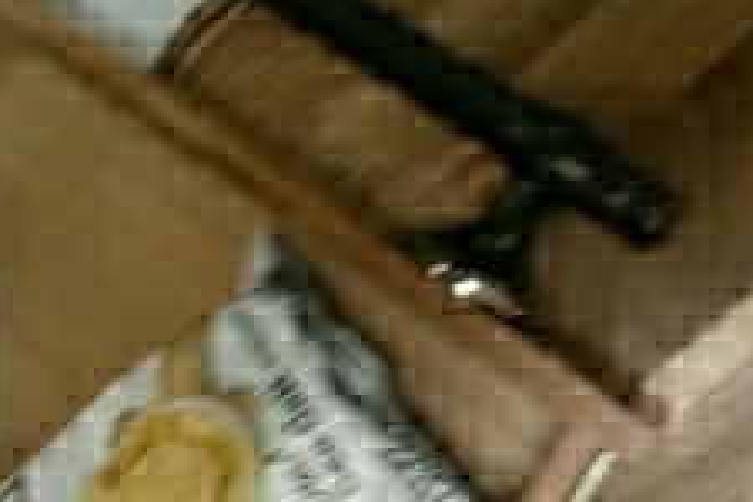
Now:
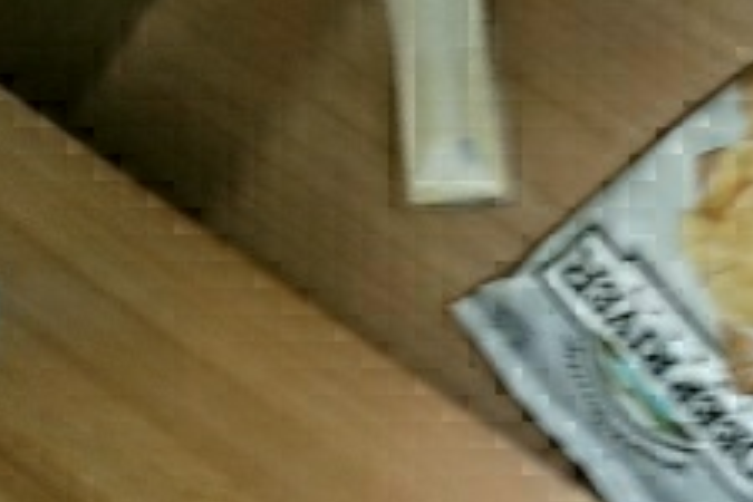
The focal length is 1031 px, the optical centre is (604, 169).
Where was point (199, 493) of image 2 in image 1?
out of view
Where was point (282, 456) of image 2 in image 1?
out of view
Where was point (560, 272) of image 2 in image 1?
out of view
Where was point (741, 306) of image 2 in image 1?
out of view
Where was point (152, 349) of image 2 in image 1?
out of view
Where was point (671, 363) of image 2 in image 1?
out of view
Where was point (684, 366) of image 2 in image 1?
out of view
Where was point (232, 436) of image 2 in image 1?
out of view
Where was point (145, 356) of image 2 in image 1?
out of view
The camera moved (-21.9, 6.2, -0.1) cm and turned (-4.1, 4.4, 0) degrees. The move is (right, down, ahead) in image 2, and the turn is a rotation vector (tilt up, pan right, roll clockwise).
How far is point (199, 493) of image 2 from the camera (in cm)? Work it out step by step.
Same point in image 1: out of view, so can't triangulate
Depth by eye ≈ 26.8 cm
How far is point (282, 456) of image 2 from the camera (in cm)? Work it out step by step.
Same point in image 1: out of view, so can't triangulate
Depth by eye ≈ 26.8 cm
